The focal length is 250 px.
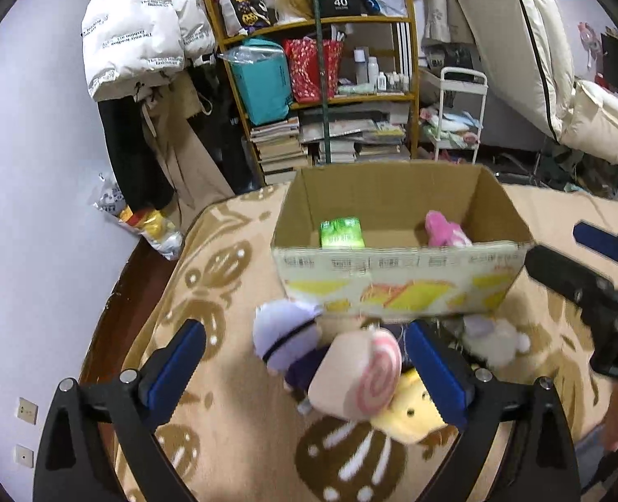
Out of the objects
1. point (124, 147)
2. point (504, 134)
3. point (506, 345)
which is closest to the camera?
point (506, 345)

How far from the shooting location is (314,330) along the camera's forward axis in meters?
0.233

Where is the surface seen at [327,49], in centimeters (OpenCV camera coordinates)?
(6.6, -68.3, 66.4)

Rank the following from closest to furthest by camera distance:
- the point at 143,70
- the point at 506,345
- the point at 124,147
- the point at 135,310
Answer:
1. the point at 506,345
2. the point at 143,70
3. the point at 124,147
4. the point at 135,310

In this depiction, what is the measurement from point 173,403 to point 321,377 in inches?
5.89

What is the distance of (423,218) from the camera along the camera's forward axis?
0.324 m

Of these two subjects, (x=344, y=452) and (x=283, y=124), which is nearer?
(x=344, y=452)

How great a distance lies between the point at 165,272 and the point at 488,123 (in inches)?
72.29

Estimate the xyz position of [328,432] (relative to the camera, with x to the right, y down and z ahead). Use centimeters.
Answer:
(1.9, 17.3, 19.7)

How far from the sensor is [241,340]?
0.283 meters

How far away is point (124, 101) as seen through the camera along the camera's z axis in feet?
1.791

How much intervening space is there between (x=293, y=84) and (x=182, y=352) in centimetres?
93.9

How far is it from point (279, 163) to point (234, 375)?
892mm

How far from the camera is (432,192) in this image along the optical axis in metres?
0.296

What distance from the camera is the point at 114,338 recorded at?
2.640ft

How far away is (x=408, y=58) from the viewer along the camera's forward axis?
710 millimetres

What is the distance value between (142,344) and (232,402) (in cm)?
19.4

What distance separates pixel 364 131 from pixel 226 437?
1.041 metres

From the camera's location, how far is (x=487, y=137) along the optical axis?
3.557ft

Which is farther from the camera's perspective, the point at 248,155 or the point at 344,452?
the point at 248,155

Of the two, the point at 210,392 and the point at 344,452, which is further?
the point at 210,392

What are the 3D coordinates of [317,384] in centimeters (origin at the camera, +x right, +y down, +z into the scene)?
(0.8, 11.0, 19.0)

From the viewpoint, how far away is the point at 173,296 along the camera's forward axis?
1.169ft
